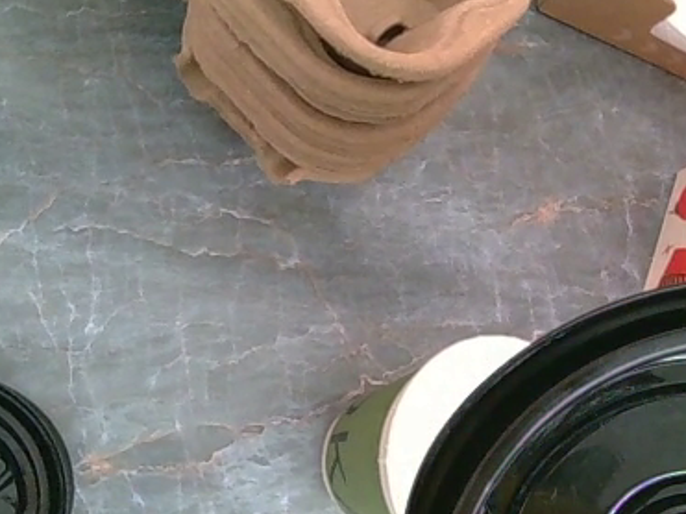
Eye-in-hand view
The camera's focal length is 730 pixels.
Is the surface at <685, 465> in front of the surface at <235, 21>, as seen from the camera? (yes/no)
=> yes
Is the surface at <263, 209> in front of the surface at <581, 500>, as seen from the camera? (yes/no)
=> no
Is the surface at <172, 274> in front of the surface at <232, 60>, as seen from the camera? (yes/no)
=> no
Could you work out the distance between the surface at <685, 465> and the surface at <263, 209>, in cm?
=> 27.4 cm
